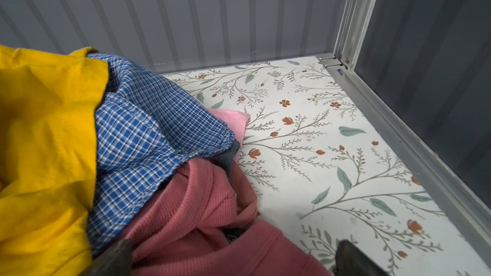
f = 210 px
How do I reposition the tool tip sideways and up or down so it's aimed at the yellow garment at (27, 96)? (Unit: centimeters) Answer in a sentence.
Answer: The in-plane displacement between the gripper axis and the yellow garment at (27, 96) amounts to 14.5 cm left and 4.4 cm up.
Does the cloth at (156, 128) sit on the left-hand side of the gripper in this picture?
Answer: yes
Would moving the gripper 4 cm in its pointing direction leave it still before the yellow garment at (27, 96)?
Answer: yes
